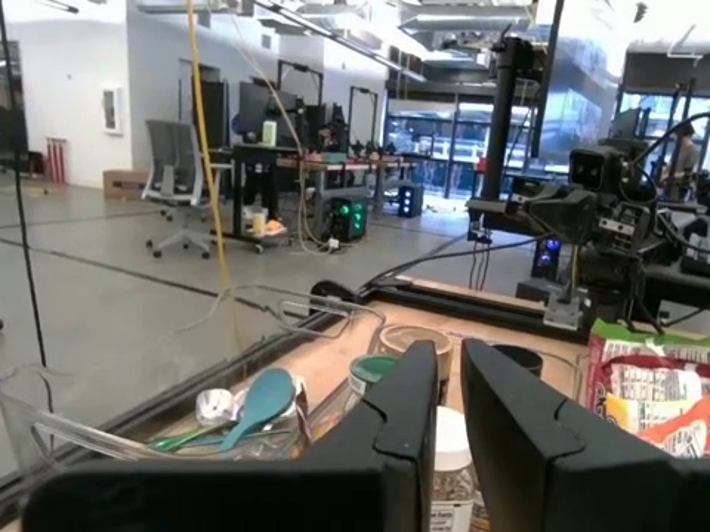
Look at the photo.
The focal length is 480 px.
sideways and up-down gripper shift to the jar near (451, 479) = right by 1.7cm, then down by 13.1cm
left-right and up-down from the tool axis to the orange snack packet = right by 16.4cm, then down by 13.6cm
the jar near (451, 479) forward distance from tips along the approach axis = 10.0cm
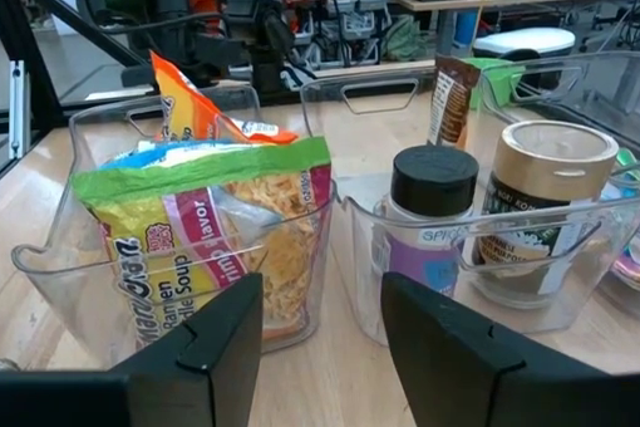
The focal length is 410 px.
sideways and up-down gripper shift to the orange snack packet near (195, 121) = left by 7.6cm, then up by 1.7cm
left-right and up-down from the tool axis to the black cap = right by 6.8cm, then up by 0.2cm
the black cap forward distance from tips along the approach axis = 10.9cm
